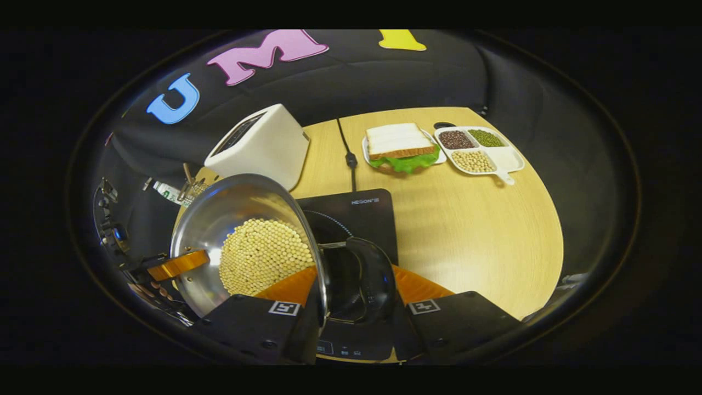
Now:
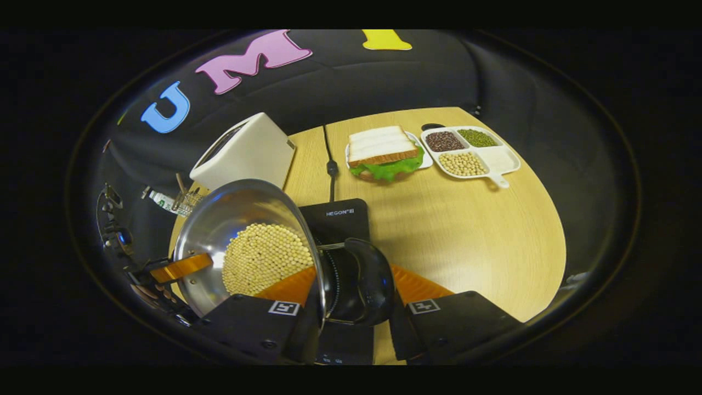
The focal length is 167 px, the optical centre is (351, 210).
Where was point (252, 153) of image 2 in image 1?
[271, 142]
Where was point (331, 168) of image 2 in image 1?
[350, 160]
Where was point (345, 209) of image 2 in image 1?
[370, 198]
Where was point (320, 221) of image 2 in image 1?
[341, 211]
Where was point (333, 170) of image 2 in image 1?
[352, 162]
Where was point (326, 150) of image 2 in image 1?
[342, 142]
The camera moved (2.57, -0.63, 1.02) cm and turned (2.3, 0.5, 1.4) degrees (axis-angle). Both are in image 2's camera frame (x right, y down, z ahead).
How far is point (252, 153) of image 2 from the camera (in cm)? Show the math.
In image 1: (271, 142)
Lens distortion: too large to triangulate
Depth ≈ 21.4 cm
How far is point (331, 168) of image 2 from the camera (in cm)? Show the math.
In image 1: (350, 160)
Lens distortion: too large to triangulate
Depth ≈ 25.5 cm
